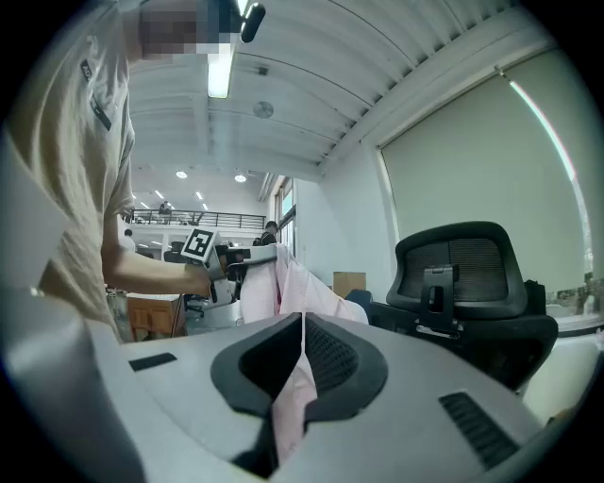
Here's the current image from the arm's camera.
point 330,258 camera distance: 225 cm
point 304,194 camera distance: 321 cm
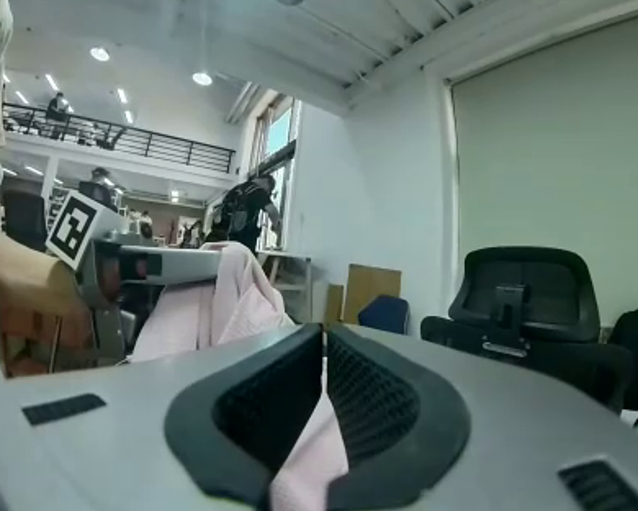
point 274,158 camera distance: 487 cm
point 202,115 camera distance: 597 cm
